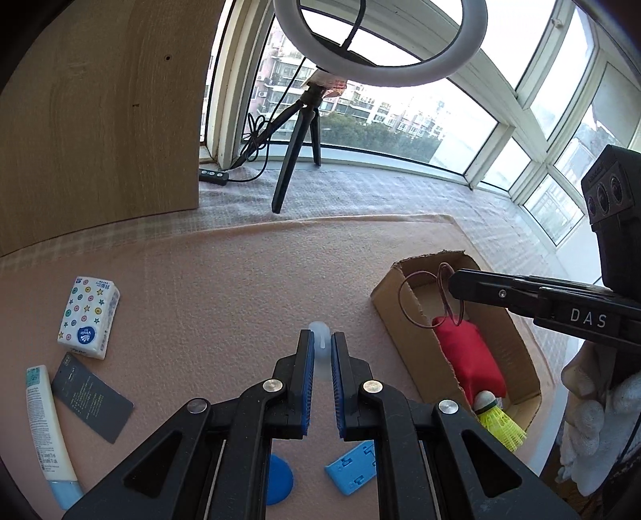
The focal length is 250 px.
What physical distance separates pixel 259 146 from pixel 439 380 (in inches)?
16.82

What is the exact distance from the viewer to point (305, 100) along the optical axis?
1.045 ft

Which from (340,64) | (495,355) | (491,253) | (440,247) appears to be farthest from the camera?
(491,253)

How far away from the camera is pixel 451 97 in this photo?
532 millimetres

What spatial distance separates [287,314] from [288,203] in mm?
207

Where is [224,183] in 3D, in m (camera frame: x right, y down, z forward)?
(-0.165, -0.147, 0.376)

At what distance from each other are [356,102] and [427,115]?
0.25m

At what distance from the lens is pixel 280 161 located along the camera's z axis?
47.9cm

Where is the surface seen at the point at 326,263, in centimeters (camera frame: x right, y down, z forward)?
(0.7, -1.0, 33.6)

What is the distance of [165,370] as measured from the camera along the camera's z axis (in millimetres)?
185

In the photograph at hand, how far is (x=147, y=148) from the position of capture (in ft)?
0.72

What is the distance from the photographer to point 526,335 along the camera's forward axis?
0.40 m

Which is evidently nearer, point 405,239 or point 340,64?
point 340,64

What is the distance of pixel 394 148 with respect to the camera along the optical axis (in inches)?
25.40

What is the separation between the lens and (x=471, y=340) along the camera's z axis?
254 millimetres

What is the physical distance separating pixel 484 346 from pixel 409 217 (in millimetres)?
315
